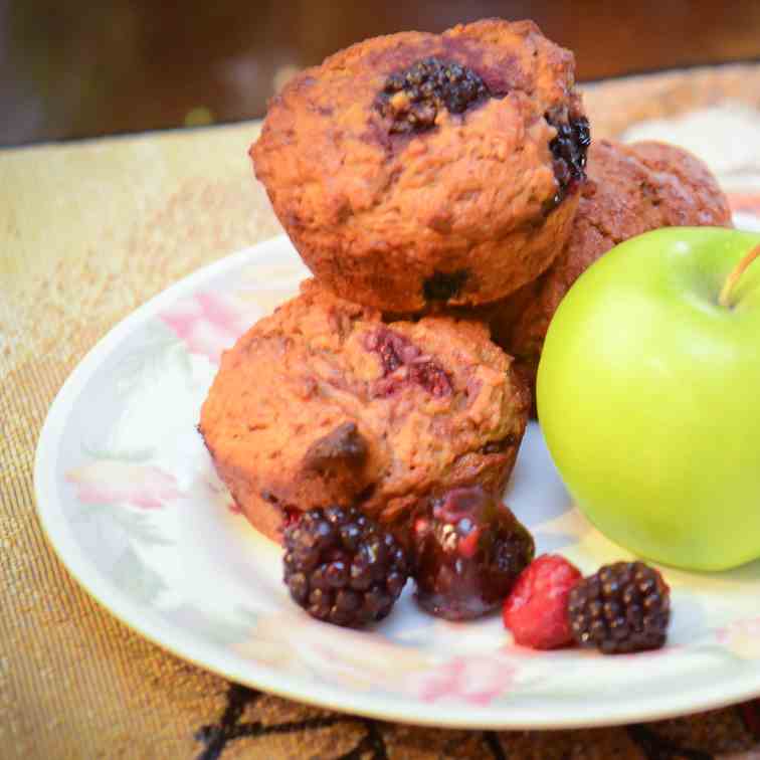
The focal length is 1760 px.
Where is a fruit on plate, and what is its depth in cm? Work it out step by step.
Position in the image: (467, 553)
Edge pixels: (445, 618), (489, 492)
Size in the image = sqrt((489 - 445)**2 + (618 - 492)**2) = 133 px
Physical size ~ 2.6 cm
Distance from the camera = focal length * physical size / size in the image = 1760 * 2.6 / 133 = 34.4 cm
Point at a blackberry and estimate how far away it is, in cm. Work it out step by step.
Position in the image: (343, 566)
Edge pixels: (286, 528), (394, 602)
Size in the image = sqrt((394 - 286)**2 + (602 - 528)**2) = 131 px
Physical size ~ 2.5 cm
Distance from the camera = focal length * physical size / size in the image = 1760 * 2.5 / 131 = 33.6 cm
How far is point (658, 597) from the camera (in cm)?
32.9
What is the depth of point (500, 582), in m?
0.343
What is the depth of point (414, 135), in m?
0.363
